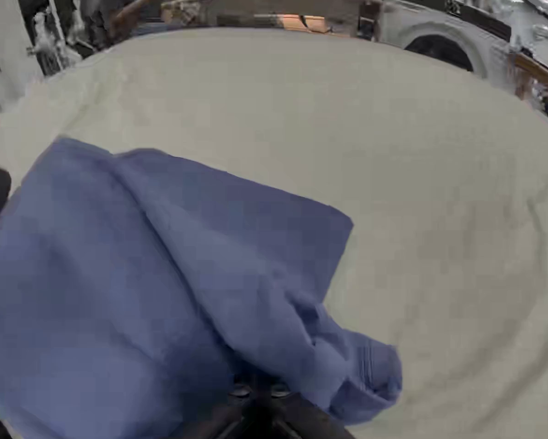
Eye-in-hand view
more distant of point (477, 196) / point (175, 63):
Point (175, 63)
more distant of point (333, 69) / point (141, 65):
Point (141, 65)
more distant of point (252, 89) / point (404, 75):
Point (404, 75)
